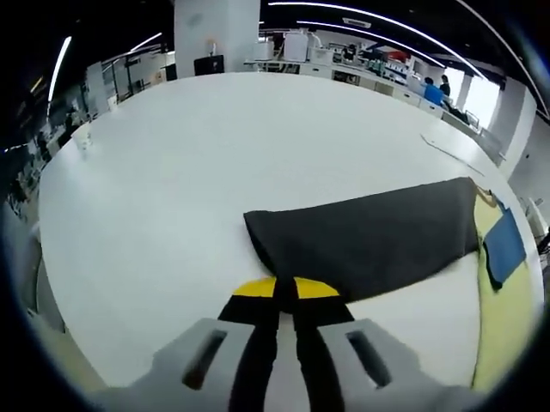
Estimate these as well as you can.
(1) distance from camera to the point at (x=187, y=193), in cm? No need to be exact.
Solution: 18 centimeters
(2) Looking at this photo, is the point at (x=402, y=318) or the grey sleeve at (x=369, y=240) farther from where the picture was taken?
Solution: The grey sleeve at (x=369, y=240)
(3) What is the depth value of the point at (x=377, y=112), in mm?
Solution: 437 millimeters
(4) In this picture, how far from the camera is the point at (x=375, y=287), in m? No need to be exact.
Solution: 0.12 meters
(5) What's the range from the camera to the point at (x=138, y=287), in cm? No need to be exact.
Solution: 11 centimeters
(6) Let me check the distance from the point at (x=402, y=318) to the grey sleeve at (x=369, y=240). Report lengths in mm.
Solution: 79 millimeters
